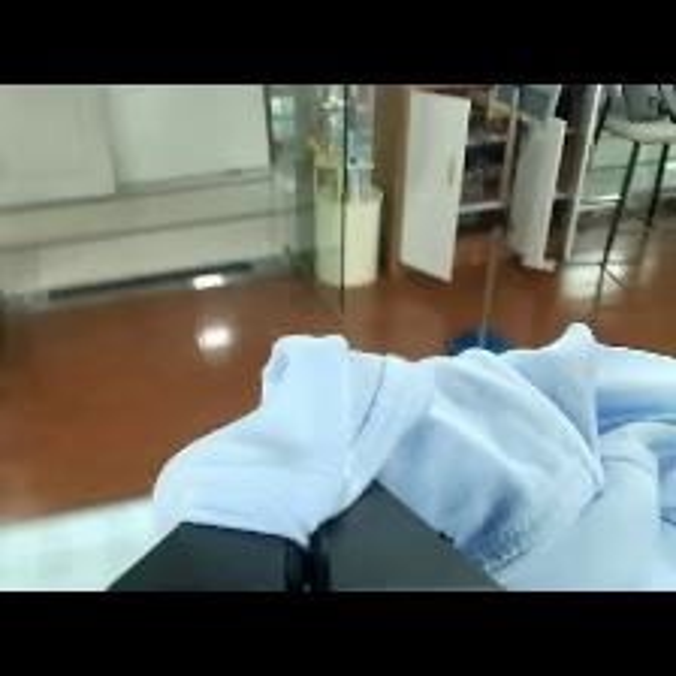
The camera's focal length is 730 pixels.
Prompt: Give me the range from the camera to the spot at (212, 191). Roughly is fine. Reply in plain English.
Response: The distance between the lens and the spot at (212, 191) is 2.7m.

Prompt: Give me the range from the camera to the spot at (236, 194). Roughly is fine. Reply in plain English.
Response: The distance between the lens and the spot at (236, 194) is 2.7m.

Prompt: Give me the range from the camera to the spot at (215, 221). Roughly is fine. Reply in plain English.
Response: The distance between the lens and the spot at (215, 221) is 2.7m.

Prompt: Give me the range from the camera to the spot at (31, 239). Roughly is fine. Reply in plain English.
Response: The distance between the lens and the spot at (31, 239) is 2.5m.

